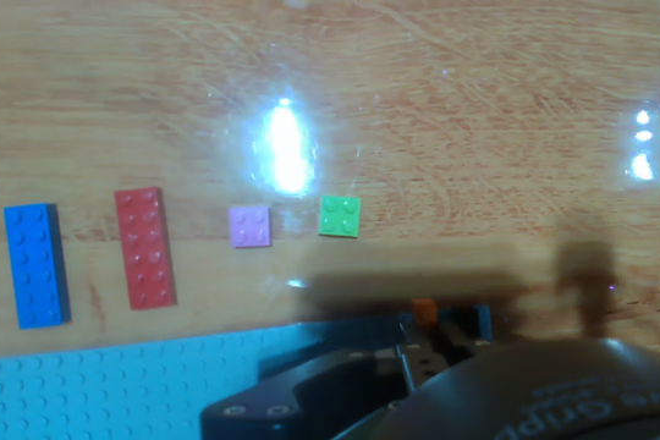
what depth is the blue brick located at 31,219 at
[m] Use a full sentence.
The blue brick located at 31,219 sits 0.215 m from the camera.

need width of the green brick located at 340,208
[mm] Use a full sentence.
To grasp the green brick located at 340,208, the gripper must open about 16 mm.

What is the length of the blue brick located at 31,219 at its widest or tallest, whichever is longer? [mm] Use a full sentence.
The real-world length of the blue brick located at 31,219 comes to approximately 47 mm.

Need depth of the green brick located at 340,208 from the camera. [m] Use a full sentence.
The range from the camera to the green brick located at 340,208 is 0.227 m.

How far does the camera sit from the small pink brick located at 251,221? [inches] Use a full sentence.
The z-distance from the camera to the small pink brick located at 251,221 is 8.8 in.

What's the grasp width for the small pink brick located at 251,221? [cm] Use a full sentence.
The true width of the small pink brick located at 251,221 is 1.6 cm.

